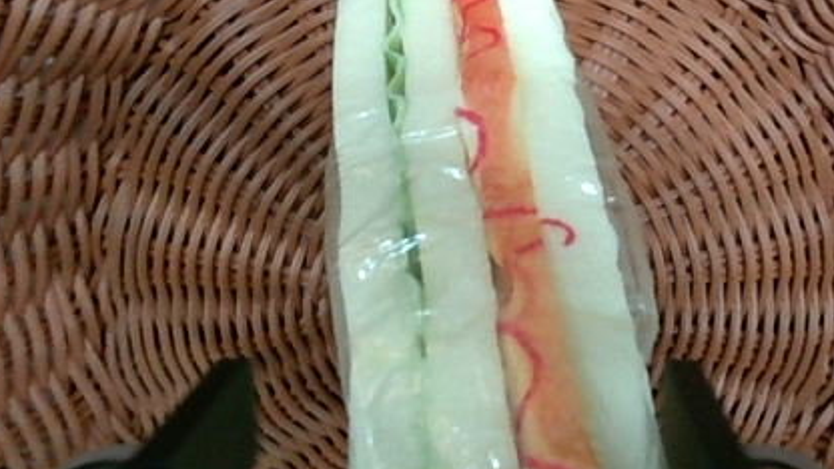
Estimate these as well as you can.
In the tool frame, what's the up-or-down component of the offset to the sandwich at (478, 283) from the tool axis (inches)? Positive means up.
+1.3
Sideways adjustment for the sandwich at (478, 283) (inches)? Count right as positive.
+0.2
